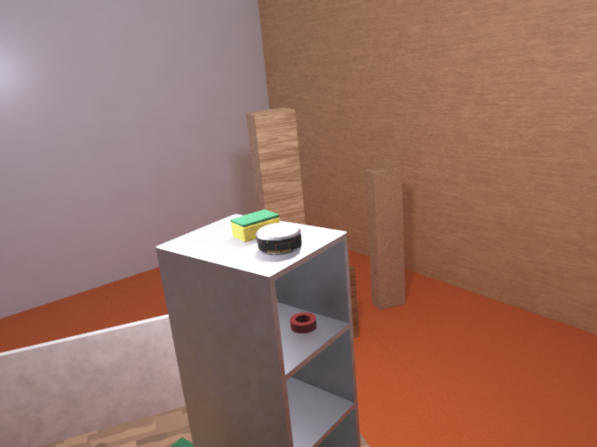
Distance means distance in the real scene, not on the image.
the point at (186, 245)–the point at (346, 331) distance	371 millimeters.
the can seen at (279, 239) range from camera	906 millimeters.
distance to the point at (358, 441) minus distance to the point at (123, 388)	-541 millimeters.
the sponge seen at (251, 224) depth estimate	996 millimeters.
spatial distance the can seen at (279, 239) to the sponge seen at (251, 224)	110 millimeters.
